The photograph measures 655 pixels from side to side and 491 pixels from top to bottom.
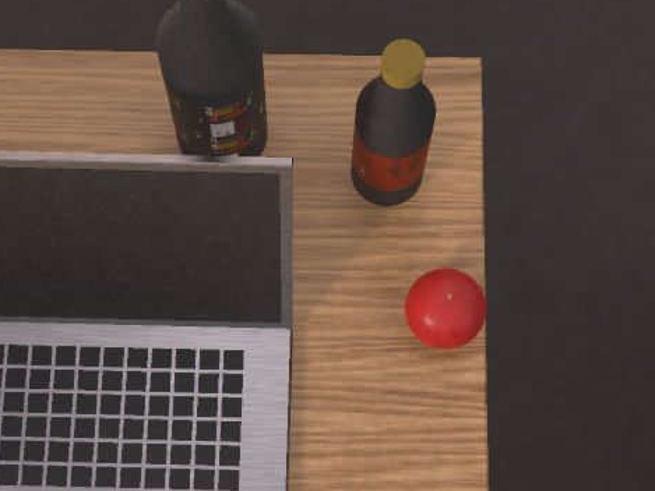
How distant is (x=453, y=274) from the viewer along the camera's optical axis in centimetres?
117.8

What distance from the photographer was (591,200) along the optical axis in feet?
6.65

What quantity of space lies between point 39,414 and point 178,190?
243 mm

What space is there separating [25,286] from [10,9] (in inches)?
40.41

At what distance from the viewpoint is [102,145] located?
126.0 cm

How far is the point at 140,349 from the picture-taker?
1197 mm

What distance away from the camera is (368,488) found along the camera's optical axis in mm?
1180

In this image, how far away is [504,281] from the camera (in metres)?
1.99

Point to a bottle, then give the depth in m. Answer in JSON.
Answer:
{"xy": [393, 127], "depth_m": 1.098}

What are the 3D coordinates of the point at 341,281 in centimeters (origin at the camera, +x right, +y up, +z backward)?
(1.1, -2.9, -122.9)

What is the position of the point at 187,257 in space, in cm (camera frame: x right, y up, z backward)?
(-10.4, -0.9, -112.5)

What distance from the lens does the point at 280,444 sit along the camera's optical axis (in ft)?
3.86

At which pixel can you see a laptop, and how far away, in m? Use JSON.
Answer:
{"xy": [66, 368], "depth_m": 1.192}

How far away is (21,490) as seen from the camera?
3.820 ft
